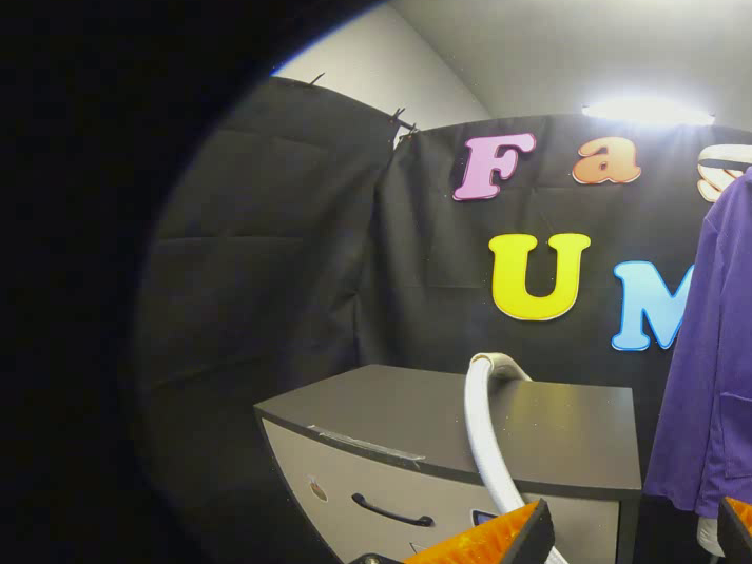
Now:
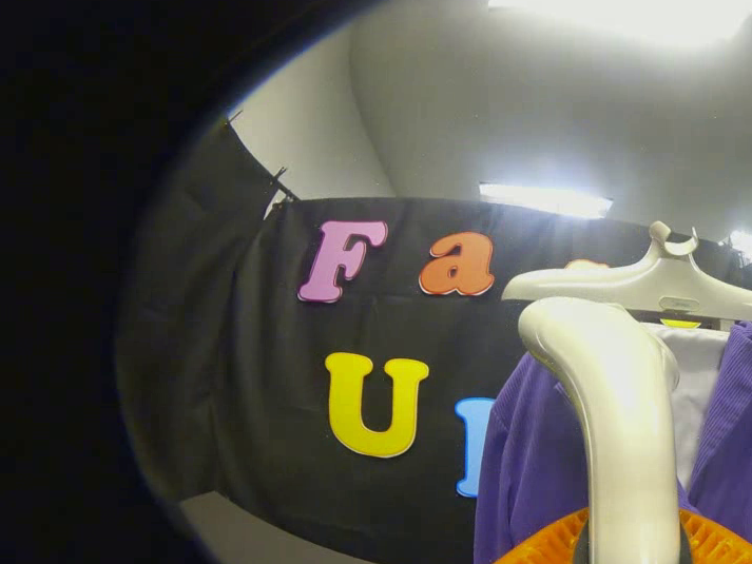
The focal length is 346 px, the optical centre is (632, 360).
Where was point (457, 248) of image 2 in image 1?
[603, 148]
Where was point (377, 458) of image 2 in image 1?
[537, 321]
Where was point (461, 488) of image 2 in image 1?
[616, 342]
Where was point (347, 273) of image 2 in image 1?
[502, 174]
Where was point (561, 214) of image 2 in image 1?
[687, 123]
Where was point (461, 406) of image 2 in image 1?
[619, 269]
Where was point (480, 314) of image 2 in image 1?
[629, 198]
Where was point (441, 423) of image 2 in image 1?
[598, 286]
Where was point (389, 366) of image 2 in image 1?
[553, 240]
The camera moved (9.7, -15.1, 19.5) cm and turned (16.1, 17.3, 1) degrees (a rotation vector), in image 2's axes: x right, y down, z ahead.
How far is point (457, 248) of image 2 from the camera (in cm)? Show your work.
In image 1: (603, 148)
Lens distortion: too large to triangulate
Depth by eye ≈ 89.3 cm
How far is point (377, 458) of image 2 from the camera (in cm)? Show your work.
In image 1: (537, 321)
Lens distortion: too large to triangulate
Depth by eye ≈ 68.3 cm
